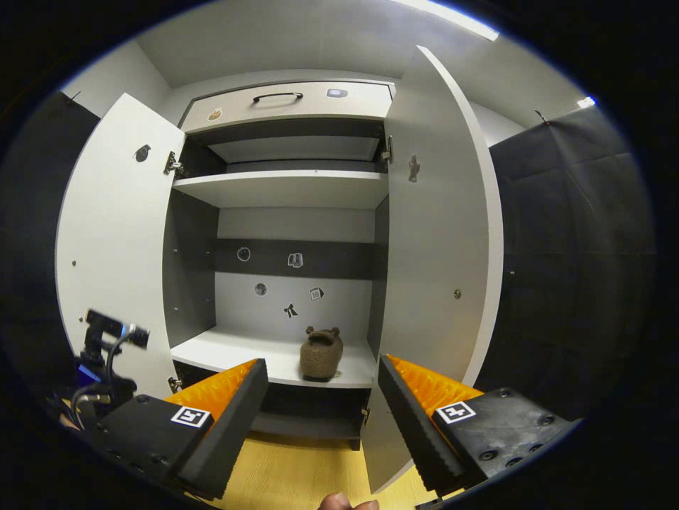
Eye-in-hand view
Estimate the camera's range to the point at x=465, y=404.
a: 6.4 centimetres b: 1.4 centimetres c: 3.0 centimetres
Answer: a
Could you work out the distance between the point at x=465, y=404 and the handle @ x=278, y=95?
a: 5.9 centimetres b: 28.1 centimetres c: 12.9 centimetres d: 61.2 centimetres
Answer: d
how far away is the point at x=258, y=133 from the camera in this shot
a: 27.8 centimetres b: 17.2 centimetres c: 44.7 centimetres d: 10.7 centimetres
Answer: c
